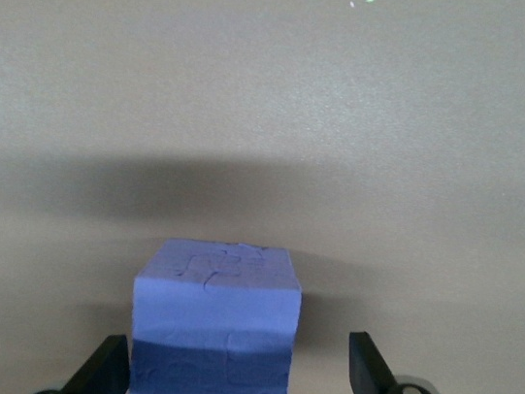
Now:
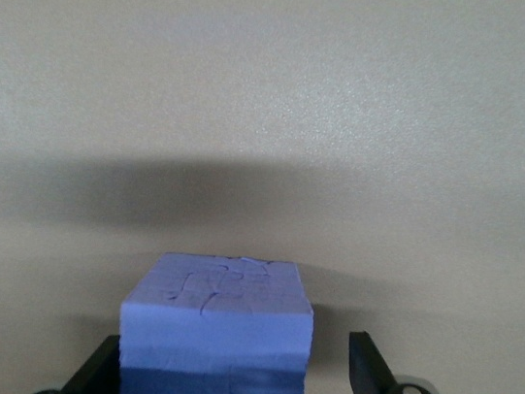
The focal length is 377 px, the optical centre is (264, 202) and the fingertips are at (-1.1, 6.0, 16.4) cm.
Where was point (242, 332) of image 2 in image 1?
[239, 305]
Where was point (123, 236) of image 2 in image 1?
[132, 224]
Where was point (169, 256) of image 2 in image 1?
[174, 241]
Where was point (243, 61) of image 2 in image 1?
[241, 65]
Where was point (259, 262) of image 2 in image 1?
[255, 248]
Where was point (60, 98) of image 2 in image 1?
[74, 98]
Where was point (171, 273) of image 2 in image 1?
[176, 255]
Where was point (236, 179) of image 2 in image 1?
[234, 172]
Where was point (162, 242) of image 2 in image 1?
[167, 229]
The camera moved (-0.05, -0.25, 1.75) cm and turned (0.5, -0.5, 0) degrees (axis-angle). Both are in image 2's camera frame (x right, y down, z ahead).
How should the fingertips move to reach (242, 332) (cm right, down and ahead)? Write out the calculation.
Same point in image 1: (239, 305)
Lens distortion: small
Without the rotation = (239, 305) rotated by (-0.5, 0.5, 0) degrees = (242, 308)
Disparity in y = 308 - 332 = -24 px
Pixels from centre = 308 - 202 = 106 px
Depth = (focal length * move down - pixels from centre * move ahead) / disparity = (377 * (-0.25) - 106 * 1.75) / (-24) = (-94.25 - 185.5) / (-24) = -279.75 / (-24) = 11.7 cm
Right of the camera = (x - centre x) * depth / focal length = (242 - 264) * 11.7 / 377 = -0.7 cm
Down from the camera = (y - centre y) * depth / focal length = (332 - 202) * 11.7 / 377 = 4.0 cm
From the fingertips = (right, down, depth) - fingertips = (-0.7, 4.0, 11.7) - (-1.1, 6.0, 16.4) = (0.4, -2.0, -4.7) cm
Would the fingertips close on that exact spot? no
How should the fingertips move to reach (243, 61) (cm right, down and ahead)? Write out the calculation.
Same point in image 1: (241, 65)
Lens distortion: small
Without the rotation = (241, 65) rotated by (-0.5, 0.5, 0) degrees = (244, 69)
Disparity in y = 69 - 61 = 8 px, too small to triangulate
Depth by eye ≈ 16.1 cm
Right of the camera = (x - centre x) * depth / focal length = (243 - 264) * 16.1 / 377 = -0.9 cm
Down from the camera = (y - centre y) * depth / focal length = (61 - 202) * 16.1 / 377 = -6.0 cm
From the fingertips = (right, down, depth) - fingertips = (-0.9, -6.0, 16.1) - (-1.1, 6.0, 16.4) = (0.2, -12.0, -0.3) cm
Would the fingertips close on that exact spot? no
